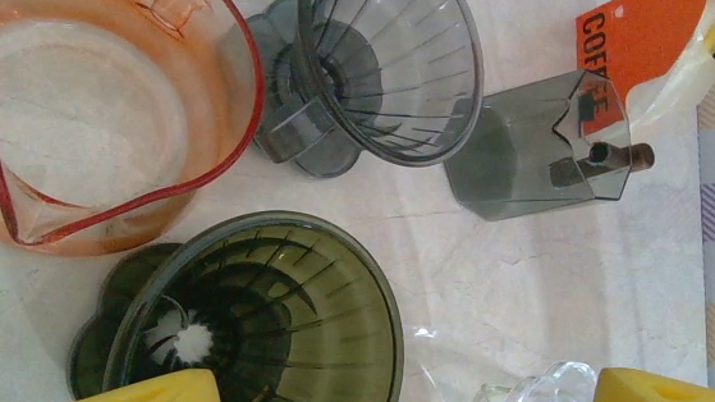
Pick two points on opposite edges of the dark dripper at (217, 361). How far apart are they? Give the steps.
True span ~ 12.7 cm
Edges: (70, 361), (403, 361)
Apparent span = 403 - 70 = 333 px
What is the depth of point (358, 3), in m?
0.24
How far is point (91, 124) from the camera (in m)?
0.20
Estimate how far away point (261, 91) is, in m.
0.16
